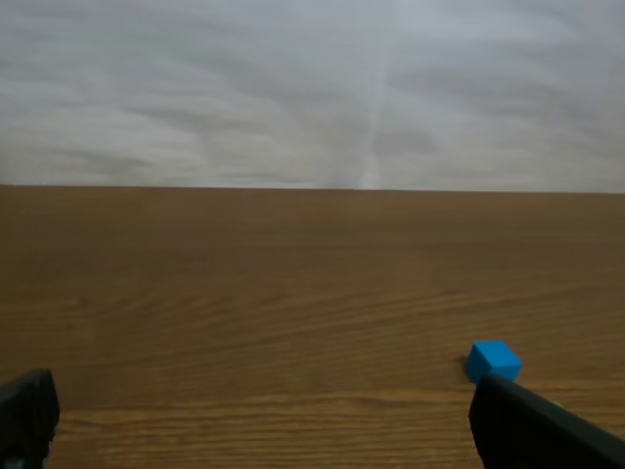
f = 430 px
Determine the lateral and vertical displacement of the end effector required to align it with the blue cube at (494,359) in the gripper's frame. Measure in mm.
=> Right: 166 millimeters and down: 153 millimeters.
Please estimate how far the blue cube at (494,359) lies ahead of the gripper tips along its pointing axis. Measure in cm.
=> 19.1 centimeters.
